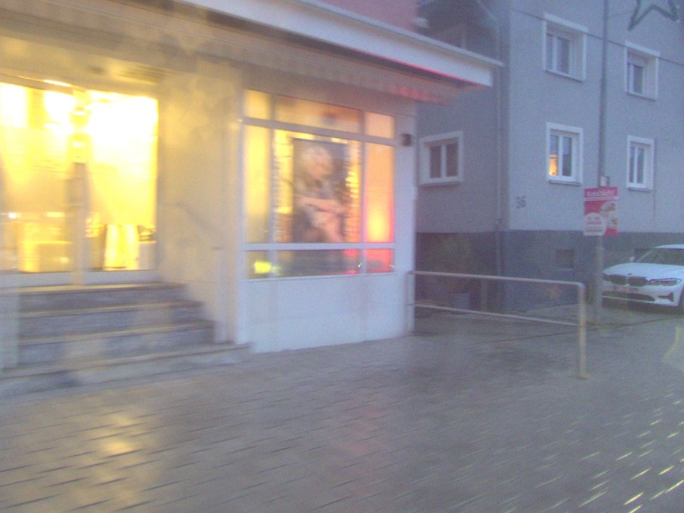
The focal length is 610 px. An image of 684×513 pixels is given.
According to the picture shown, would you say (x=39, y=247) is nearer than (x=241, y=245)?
No

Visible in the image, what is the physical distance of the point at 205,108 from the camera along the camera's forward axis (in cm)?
661

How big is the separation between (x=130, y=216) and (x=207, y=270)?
1141 millimetres

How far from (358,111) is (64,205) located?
150 inches

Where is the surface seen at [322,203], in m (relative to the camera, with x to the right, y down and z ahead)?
(-0.26, -0.62, 7.48)

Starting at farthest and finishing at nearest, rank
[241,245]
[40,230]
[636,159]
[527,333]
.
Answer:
[636,159] > [527,333] > [40,230] > [241,245]

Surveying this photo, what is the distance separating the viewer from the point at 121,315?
5989 millimetres

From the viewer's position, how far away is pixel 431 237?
51.1ft

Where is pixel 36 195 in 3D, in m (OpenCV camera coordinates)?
(-3.21, -0.61, 6.13)

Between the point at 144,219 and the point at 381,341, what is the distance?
10.9 feet

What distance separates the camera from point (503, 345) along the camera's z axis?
327 inches

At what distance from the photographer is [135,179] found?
685 centimetres

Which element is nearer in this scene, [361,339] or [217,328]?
[217,328]

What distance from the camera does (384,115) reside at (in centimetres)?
826

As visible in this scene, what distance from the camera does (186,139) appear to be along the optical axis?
6.79 meters

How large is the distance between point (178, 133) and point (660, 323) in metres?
9.08

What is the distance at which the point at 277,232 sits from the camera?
22.7 ft

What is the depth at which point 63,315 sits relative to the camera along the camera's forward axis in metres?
5.61

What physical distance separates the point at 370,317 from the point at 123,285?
3123 mm

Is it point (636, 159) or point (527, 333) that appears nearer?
point (527, 333)

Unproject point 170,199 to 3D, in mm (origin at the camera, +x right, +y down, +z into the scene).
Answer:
(-1982, -628, 6855)

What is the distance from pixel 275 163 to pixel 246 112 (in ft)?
2.60

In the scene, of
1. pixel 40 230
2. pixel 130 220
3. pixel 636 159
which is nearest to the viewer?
pixel 130 220
